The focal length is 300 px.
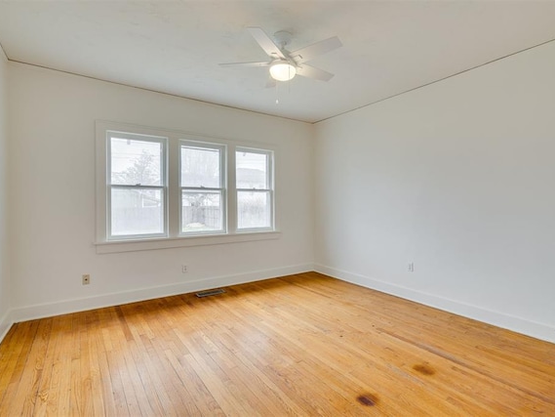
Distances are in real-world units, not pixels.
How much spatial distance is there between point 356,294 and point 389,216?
1.20 meters

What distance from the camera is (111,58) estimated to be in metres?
3.07

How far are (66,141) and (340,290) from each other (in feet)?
13.1

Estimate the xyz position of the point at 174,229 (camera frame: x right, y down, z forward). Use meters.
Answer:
(-1.44, 0.29, 4.15)

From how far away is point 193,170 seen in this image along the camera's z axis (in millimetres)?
4388

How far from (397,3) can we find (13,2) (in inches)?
114

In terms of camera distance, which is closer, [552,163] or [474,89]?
[552,163]

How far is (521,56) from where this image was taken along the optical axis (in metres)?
2.86

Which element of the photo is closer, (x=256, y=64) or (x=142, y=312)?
(x=256, y=64)

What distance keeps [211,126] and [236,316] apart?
9.02 feet

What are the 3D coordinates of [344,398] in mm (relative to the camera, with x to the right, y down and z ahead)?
(447, 1257, 1942)

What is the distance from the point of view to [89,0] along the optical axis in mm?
2219

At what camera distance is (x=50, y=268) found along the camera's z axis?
338 centimetres

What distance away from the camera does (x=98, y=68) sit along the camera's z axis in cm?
331

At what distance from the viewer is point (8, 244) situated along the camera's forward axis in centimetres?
312

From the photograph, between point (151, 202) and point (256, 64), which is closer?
point (256, 64)

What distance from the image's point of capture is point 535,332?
9.15 feet

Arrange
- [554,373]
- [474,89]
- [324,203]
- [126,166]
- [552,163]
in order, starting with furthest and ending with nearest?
[324,203] → [126,166] → [474,89] → [552,163] → [554,373]

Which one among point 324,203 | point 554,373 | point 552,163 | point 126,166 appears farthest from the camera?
point 324,203

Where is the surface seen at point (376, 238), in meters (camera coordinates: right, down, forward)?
(1.48, 0.45, 4.38)

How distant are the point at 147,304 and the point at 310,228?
2987 mm

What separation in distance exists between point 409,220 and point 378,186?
2.25 ft

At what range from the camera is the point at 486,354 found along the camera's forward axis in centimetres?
249
